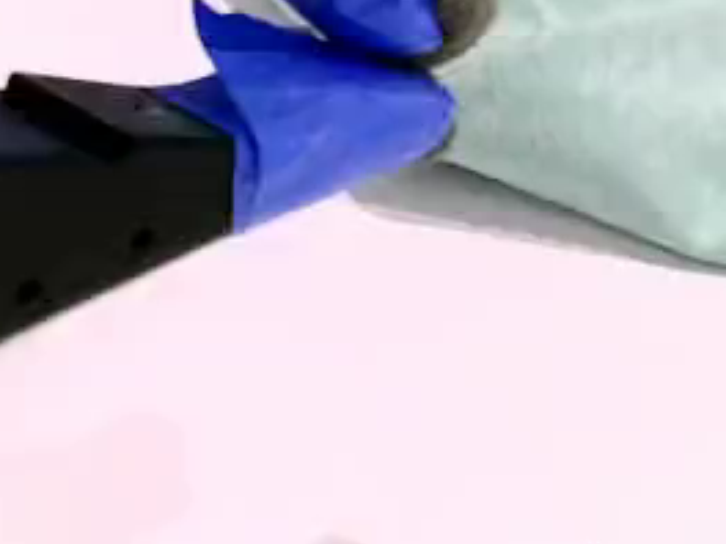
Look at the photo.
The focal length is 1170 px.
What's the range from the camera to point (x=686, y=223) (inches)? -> about 7.5 inches
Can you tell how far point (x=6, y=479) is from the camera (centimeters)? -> about 18.1 centimeters
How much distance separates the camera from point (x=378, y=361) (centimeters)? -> about 18.6 centimeters
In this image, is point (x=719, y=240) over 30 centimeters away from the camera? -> nope
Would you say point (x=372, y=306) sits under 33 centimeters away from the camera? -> yep
